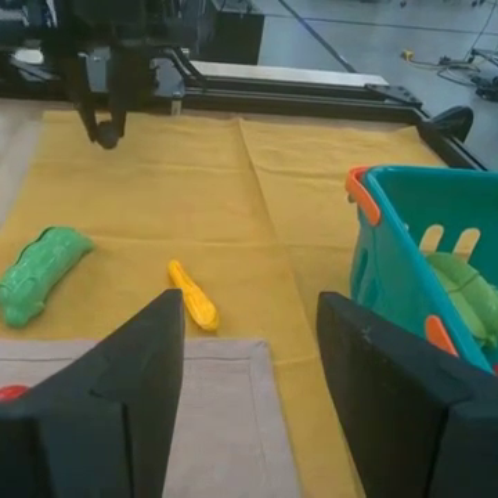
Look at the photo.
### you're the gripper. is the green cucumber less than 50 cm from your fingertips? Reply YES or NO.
YES

